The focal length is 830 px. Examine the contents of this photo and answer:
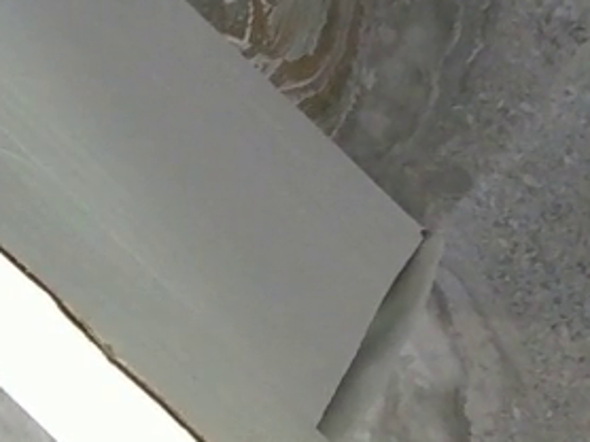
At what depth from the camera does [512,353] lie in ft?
0.768

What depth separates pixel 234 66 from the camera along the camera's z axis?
0.792ft

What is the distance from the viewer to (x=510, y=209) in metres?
0.241

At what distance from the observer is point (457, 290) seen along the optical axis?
23.9cm

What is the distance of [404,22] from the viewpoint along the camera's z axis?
255 millimetres

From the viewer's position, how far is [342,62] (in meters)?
0.254

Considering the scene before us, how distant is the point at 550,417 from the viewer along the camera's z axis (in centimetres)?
23.0

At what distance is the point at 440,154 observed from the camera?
0.809 feet

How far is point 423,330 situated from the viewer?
0.778 ft
